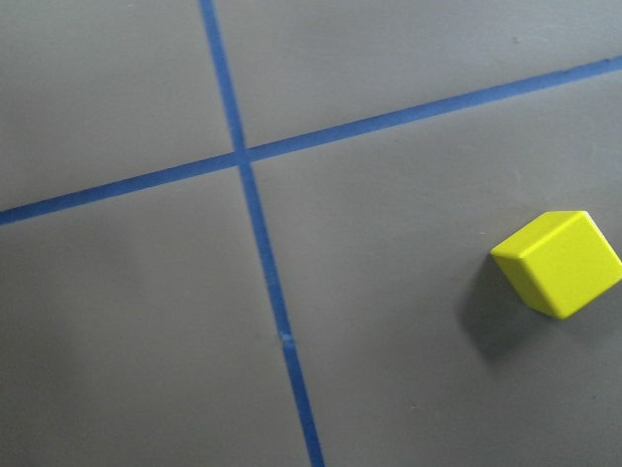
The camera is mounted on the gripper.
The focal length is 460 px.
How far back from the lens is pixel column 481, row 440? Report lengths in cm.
33.1 cm
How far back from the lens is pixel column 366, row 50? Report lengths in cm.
32.4 cm
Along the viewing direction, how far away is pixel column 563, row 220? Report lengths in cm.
28.5 cm
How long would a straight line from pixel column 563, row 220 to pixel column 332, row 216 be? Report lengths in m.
0.146 m
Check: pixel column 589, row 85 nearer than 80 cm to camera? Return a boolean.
true
